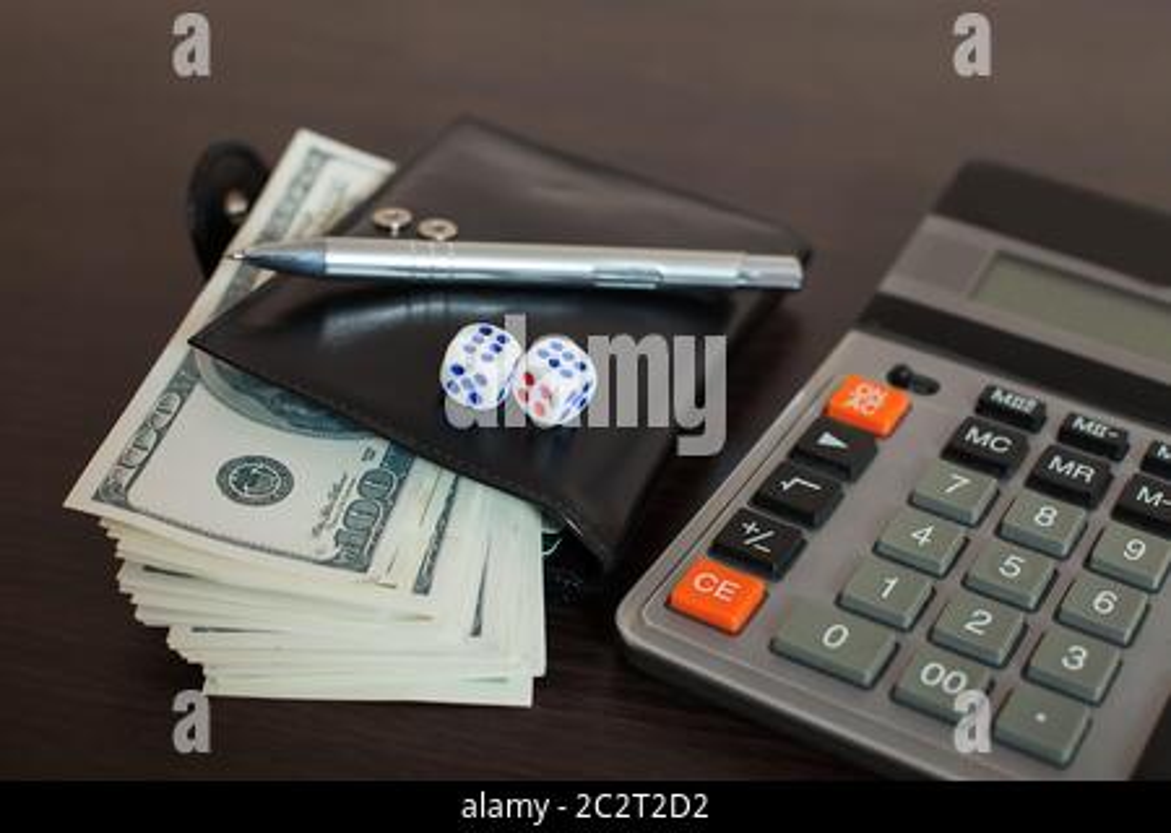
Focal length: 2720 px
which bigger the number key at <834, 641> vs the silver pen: the silver pen
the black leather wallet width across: 10 cm
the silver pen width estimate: 1 cm
